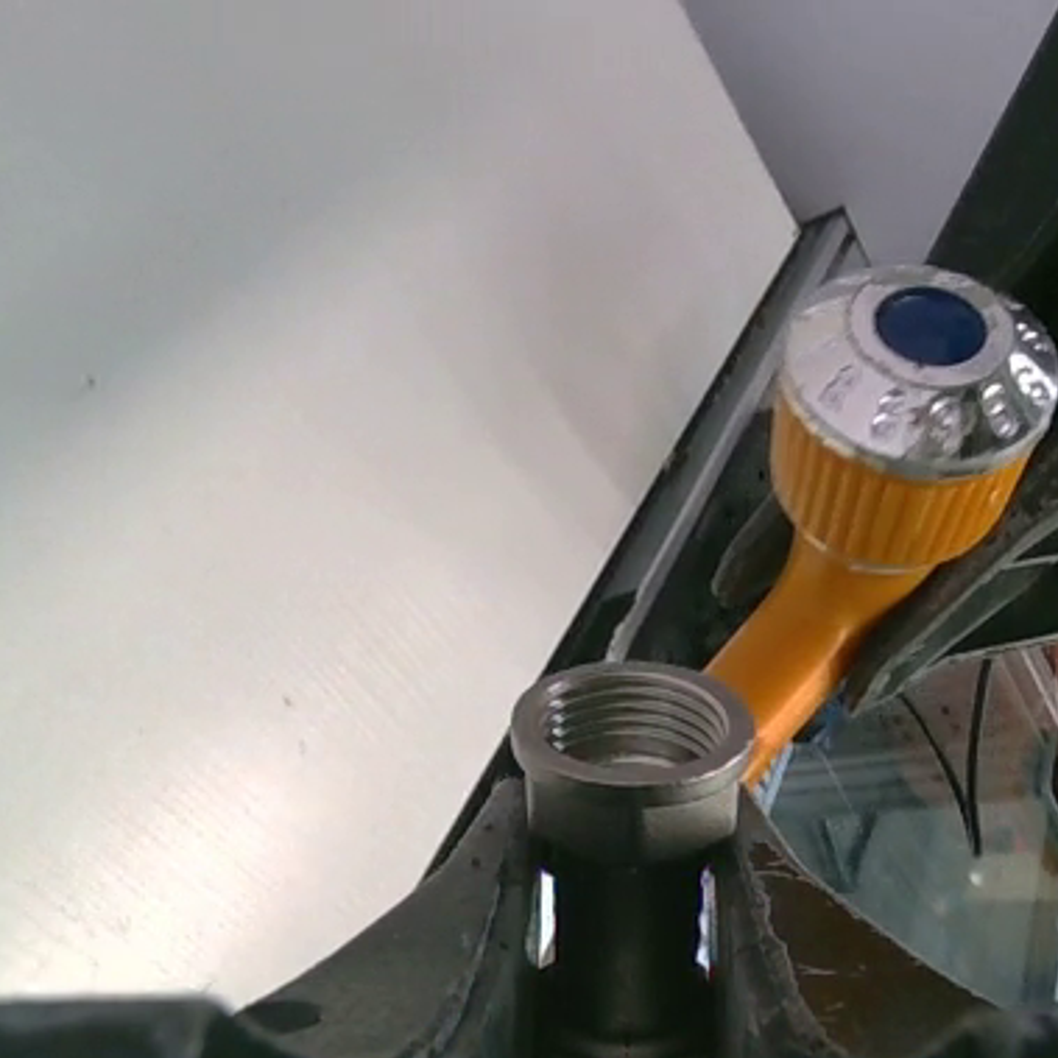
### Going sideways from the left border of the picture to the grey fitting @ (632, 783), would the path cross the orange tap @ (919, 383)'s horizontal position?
no

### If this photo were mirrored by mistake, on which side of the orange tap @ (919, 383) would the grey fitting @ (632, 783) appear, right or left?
right

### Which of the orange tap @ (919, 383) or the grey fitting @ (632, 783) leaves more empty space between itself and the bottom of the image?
the orange tap

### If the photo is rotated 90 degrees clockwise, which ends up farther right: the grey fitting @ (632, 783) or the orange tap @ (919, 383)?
the orange tap

